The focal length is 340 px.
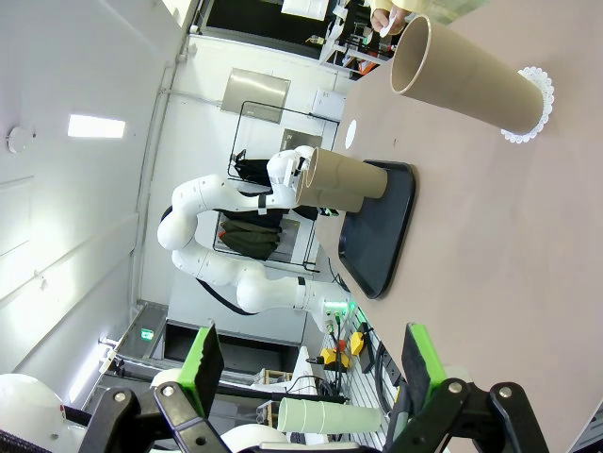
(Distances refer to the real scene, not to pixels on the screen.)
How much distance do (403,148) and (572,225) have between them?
1.447 ft

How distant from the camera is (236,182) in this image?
4.177m

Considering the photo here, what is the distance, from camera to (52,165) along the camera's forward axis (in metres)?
2.015

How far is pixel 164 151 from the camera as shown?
4.094 meters

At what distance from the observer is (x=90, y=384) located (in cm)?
293.2

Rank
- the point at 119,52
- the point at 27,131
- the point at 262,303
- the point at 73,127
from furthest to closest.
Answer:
the point at 119,52, the point at 73,127, the point at 27,131, the point at 262,303

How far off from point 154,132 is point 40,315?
8.399 ft

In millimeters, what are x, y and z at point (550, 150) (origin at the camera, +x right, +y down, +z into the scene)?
(250, -89, 276)

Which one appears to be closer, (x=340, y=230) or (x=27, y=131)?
(x=340, y=230)

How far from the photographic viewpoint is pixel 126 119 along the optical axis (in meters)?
3.056

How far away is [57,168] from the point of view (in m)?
2.102

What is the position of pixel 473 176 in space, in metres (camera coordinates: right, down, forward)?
(0.223, -0.080, 0.408)

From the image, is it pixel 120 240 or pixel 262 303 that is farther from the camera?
pixel 120 240

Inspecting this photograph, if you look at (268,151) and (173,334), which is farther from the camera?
(173,334)

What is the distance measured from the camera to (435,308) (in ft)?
1.454

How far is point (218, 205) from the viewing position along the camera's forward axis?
1.069m

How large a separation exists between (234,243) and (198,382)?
14.017 ft

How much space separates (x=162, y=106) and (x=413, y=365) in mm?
4438

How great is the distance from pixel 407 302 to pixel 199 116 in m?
4.184

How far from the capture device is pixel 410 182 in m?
0.571

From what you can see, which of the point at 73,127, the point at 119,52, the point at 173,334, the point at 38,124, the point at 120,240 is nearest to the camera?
the point at 38,124

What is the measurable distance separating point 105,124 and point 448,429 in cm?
334.5

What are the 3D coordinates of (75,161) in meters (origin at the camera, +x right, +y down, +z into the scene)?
(-1.889, -0.628, 2.338)
